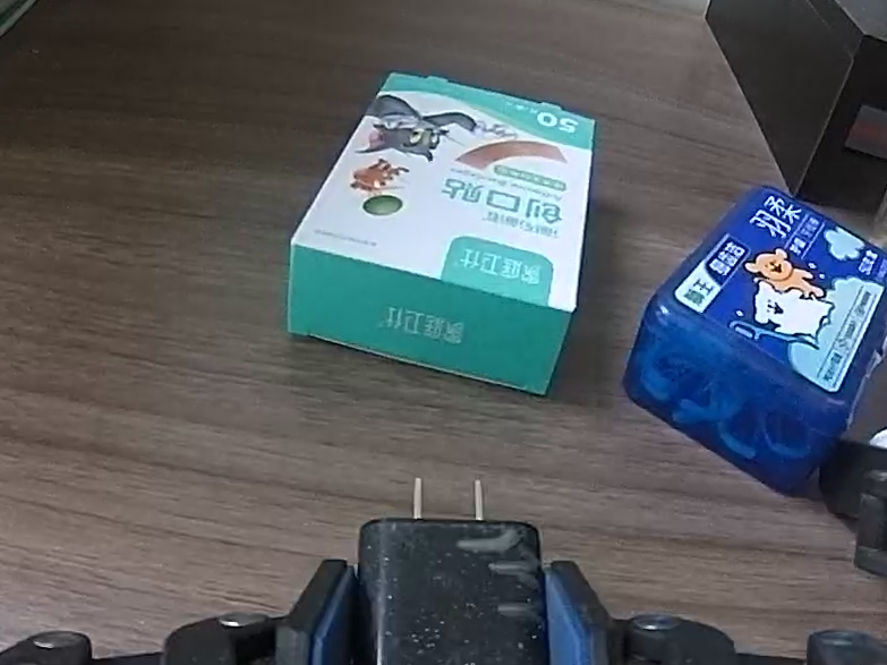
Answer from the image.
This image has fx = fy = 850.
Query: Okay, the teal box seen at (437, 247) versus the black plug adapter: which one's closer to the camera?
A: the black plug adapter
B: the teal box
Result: A
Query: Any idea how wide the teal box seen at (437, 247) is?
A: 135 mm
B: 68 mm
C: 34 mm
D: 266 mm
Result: B
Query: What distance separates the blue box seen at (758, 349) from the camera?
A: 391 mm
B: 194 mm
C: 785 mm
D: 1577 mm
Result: B
